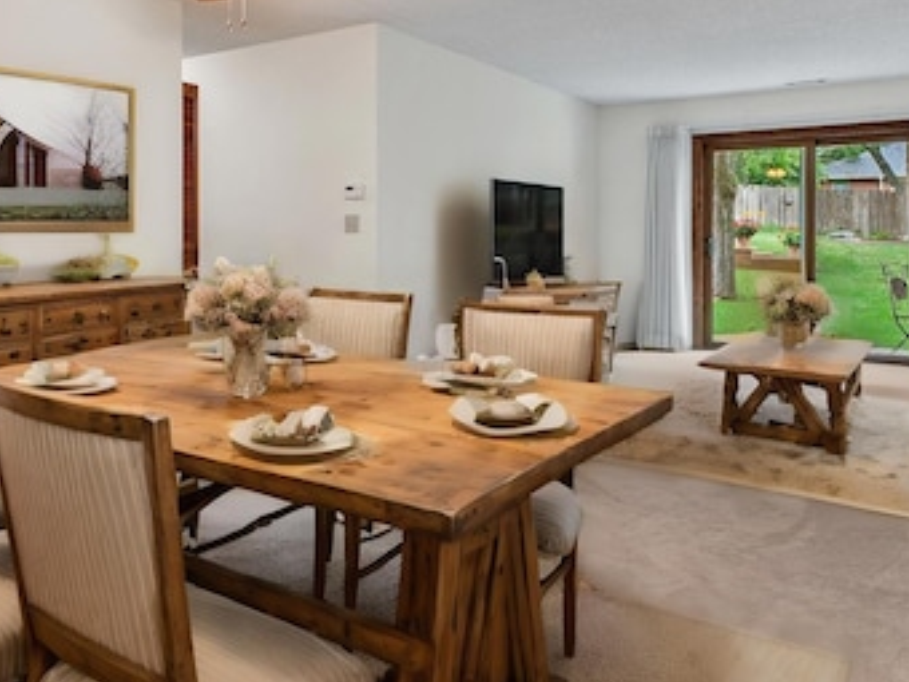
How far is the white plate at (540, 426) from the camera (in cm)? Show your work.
Endpoints: (450, 416), (574, 421)
True span ≈ 27.8 cm
Apparent span = √((574 − 450)² + (421 − 416)²) = 124 px
Focal length ≈ 810 px
Distance from the camera = focal length × true span ÷ apparent span = 810 × 27.8 ÷ 124 = 181.6 cm
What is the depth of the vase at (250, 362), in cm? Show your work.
Endpoints: (245, 327), (249, 400)
True span ≈ 19.2 cm
Apparent span = √((249 − 245)² + (400 − 327)²) = 73 px
Distance from the camera = focal length × true span ÷ apparent span = 810 × 19.2 ÷ 73 = 213.0 cm
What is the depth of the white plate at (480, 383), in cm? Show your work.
Endpoints: (422, 380), (537, 380)
True span ≈ 31.8 cm
Apparent span = 537 − 422 = 115 px
Distance from the camera = focal length × true span ÷ apparent span = 810 × 31.8 ÷ 115 = 224.0 cm
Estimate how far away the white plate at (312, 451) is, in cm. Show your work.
Endpoints: (228, 437), (355, 446)
True span ≈ 25.4 cm
Apparent span = √((355 − 228)² + (446 − 437)²) = 127 px
Distance from the camera = focal length × true span ÷ apparent span = 810 × 25.4 ÷ 127 = 162.0 cm
